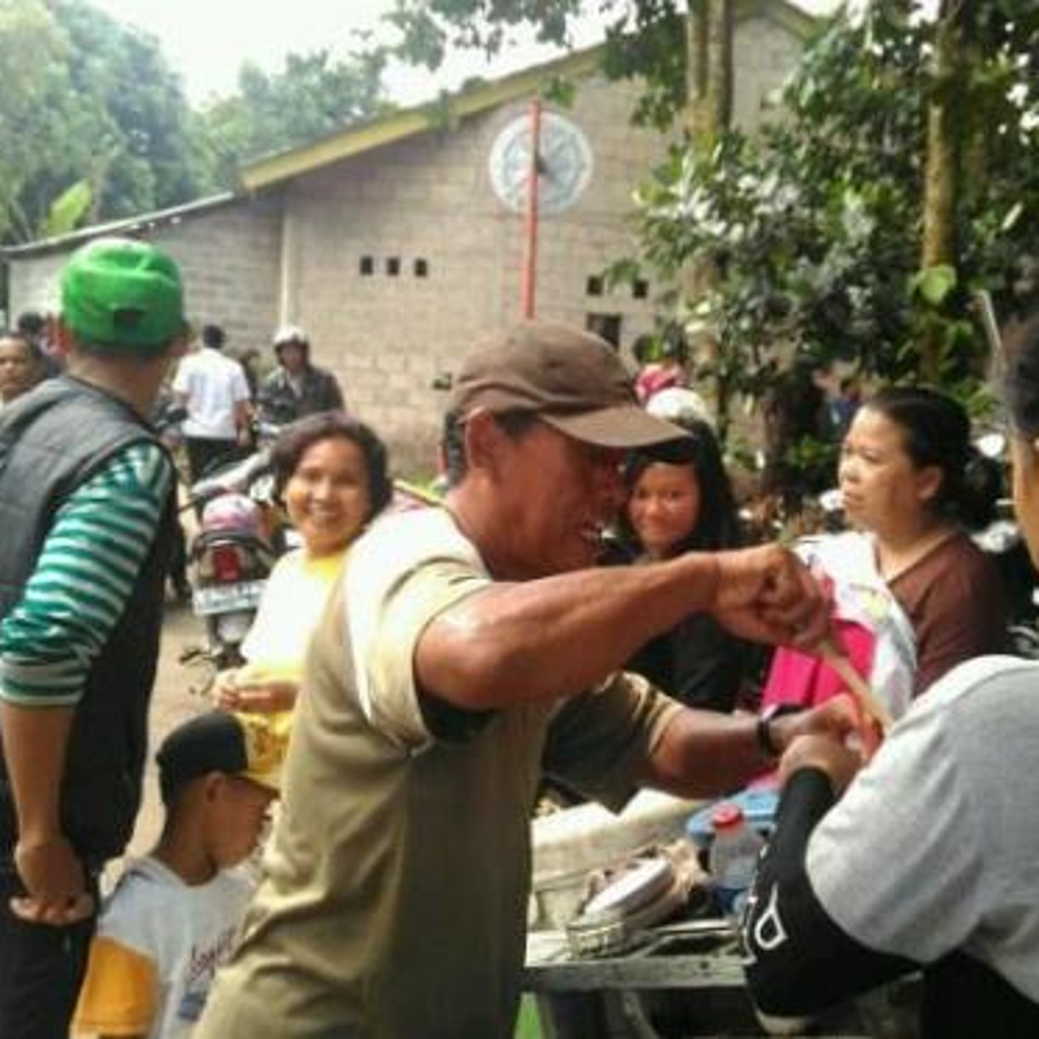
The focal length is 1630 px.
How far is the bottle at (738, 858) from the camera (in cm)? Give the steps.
Edge pixels: (741, 805), (726, 915)
Real size ≈ 17.4 cm
Size in pixels = √((741 - 726)² + (915 - 805)²) = 111 px
Distance from the camera = focal length × real size / size in pixels = 1630 × 17.4 / 111 = 255.5 cm
